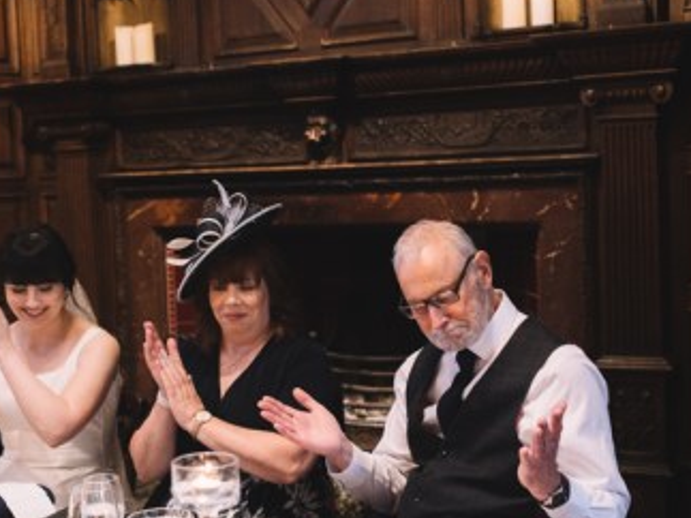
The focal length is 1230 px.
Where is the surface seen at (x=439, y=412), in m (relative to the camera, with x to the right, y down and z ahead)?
(0.19, 0.30, 2.42)

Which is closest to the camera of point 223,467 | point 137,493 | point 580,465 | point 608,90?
point 223,467

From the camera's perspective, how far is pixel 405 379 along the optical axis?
2.62m

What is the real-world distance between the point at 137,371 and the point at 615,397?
2.25 meters

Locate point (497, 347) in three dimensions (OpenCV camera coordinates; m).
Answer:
(0.30, 0.17, 2.41)

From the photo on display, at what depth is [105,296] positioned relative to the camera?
5.57m

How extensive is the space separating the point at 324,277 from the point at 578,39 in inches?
68.4

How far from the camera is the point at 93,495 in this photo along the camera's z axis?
70.0 inches

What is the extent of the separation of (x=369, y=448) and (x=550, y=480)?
3.06 meters

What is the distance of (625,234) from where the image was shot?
4256mm

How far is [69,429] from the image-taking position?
2.84 meters

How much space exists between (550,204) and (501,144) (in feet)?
1.04

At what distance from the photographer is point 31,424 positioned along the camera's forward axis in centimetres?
289

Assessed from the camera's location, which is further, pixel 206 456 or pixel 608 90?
pixel 608 90

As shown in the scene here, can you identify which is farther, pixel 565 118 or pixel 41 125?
pixel 41 125

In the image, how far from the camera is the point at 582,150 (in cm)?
439

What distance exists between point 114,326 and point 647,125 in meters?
2.59

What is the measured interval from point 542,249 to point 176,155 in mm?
1774

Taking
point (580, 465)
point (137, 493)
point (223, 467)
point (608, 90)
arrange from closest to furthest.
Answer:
1. point (223, 467)
2. point (580, 465)
3. point (608, 90)
4. point (137, 493)

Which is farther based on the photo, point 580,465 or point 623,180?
point 623,180

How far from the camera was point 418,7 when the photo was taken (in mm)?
4781

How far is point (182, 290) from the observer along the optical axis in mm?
2716

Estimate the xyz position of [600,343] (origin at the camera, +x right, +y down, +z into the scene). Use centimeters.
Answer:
(91, 30, 434)
